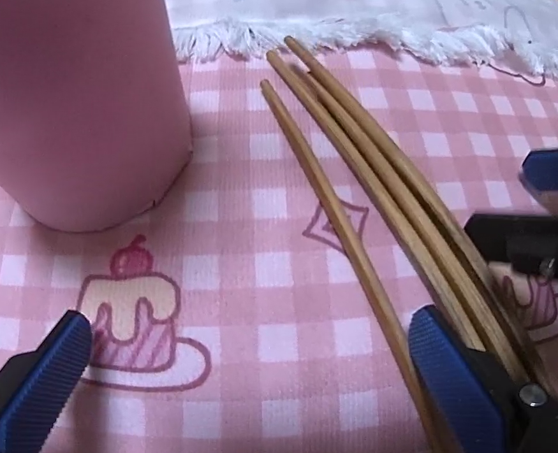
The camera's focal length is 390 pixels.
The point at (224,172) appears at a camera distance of 14 centimeters.
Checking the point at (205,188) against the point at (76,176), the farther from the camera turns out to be the point at (205,188).
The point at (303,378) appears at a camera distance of 12 centimeters.
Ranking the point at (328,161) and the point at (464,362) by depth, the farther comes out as the point at (328,161).
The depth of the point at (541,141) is 16 centimeters.
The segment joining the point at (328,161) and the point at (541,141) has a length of 11 centimeters.
